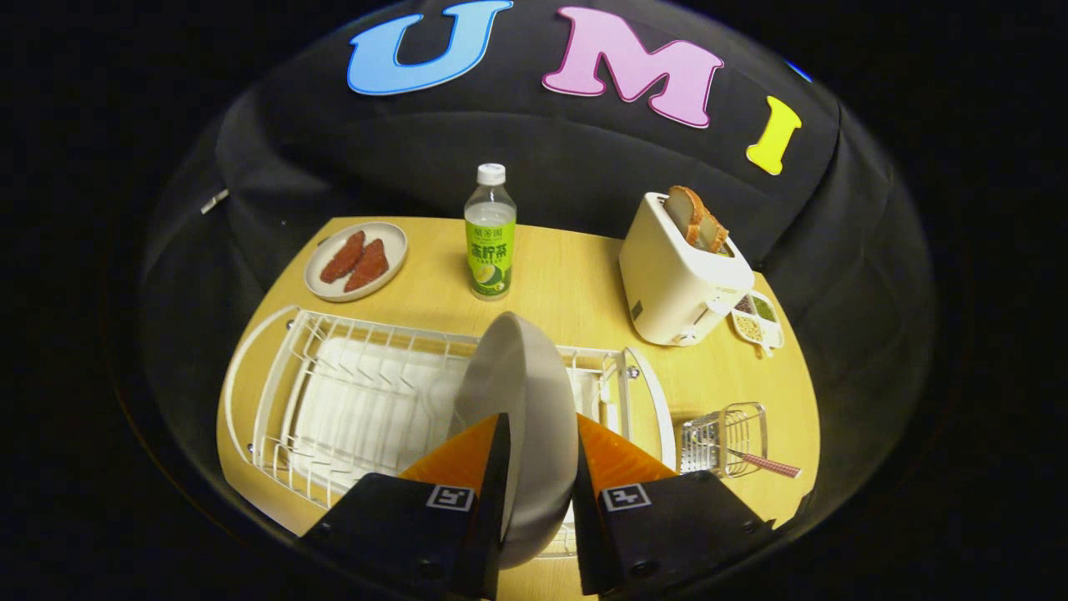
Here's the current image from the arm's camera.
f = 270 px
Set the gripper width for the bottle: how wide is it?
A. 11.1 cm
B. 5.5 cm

B

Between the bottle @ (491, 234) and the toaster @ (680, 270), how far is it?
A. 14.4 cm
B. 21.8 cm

B

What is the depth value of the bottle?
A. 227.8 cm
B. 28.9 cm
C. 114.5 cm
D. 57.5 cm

B

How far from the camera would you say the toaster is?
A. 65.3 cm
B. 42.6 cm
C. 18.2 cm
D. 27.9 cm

D

